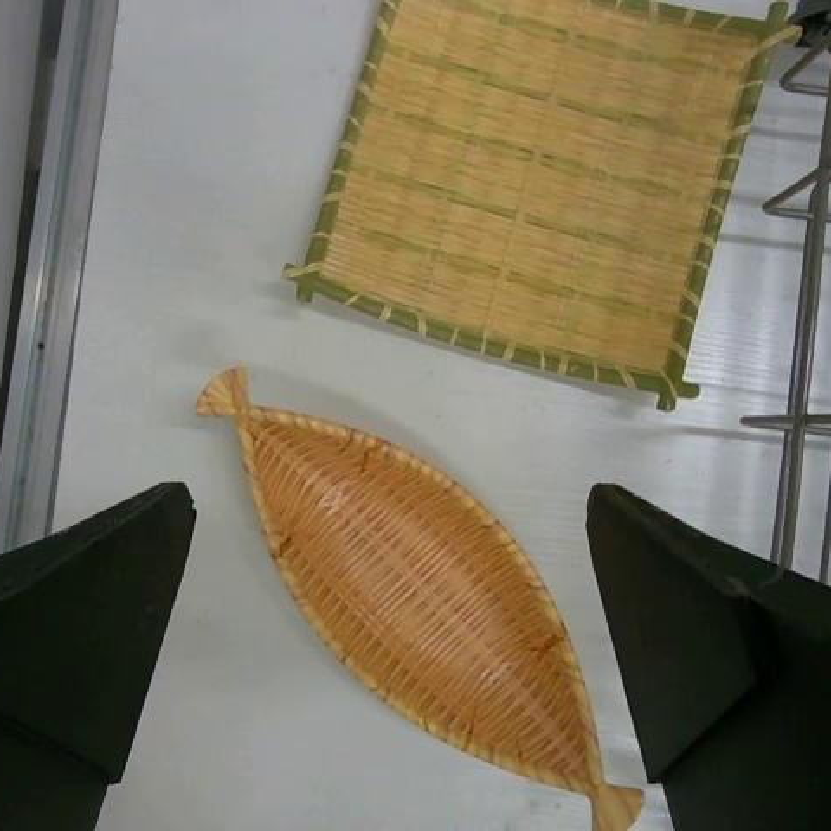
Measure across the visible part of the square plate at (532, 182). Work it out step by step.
Real size ≈ 21.0 cm
Edges: (354, 102), (726, 206)
Apparent size = √((726 - 354)² + (206 - 102)²) = 386 px
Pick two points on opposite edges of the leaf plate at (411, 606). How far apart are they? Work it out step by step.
Real size ≈ 10.7 cm
Edges: (346, 666), (507, 532)
Apparent size = √((507 - 346)² + (666 - 532)²) = 209 px
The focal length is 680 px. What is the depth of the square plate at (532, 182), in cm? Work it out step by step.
Distance = focal length · real size / apparent size = 680 · 21.0 / 386 = 37.0 cm
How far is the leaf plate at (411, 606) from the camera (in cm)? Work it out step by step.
Distance = focal length · real size / apparent size = 680 · 10.7 / 209 = 34.8 cm
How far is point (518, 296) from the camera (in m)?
0.370
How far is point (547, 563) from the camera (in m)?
0.374
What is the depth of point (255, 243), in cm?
37.4
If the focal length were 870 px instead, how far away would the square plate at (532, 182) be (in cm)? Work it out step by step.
Distance = focal length · real size / apparent size = 870 · 21.0 / 386 = 47.3 cm
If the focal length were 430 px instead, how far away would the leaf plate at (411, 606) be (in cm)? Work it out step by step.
Distance = focal length · real size / apparent size = 430 · 10.7 / 209 = 22.0 cm
